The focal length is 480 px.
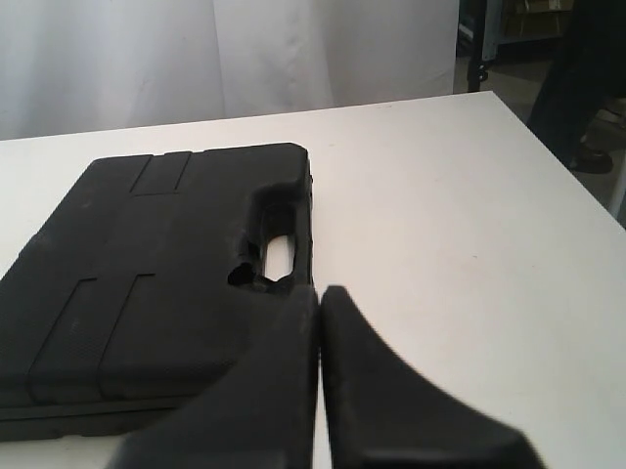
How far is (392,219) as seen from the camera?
1.469 feet

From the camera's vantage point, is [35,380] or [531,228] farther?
[531,228]

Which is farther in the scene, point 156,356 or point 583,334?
point 583,334

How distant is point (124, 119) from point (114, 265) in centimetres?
56.6

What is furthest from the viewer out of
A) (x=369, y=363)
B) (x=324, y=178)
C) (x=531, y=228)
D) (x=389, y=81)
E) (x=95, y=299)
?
(x=389, y=81)

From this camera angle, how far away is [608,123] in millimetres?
1999

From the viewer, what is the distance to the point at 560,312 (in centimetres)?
34.2

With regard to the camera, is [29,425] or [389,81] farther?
[389,81]

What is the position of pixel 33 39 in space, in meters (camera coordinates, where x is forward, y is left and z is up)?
(0.766, 0.438, 0.276)

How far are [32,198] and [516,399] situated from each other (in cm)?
50.9

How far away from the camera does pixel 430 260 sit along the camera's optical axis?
1.302 ft

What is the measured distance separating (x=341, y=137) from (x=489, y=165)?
0.587 feet

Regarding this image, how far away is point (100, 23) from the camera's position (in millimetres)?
756

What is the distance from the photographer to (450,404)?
66 millimetres

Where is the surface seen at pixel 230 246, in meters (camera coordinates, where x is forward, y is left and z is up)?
(0.344, 0.058, -0.023)

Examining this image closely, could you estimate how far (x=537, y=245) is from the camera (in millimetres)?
402

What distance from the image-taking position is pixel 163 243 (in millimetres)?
351

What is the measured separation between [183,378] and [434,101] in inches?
20.80

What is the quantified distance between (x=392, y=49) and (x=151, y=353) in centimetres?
71.2

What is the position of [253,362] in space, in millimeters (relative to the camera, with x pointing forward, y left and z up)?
(81, 10, -25)

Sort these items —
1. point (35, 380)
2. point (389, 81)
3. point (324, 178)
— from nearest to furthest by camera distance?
1. point (35, 380)
2. point (324, 178)
3. point (389, 81)

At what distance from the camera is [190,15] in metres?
0.748

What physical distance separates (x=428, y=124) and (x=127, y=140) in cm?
39.2
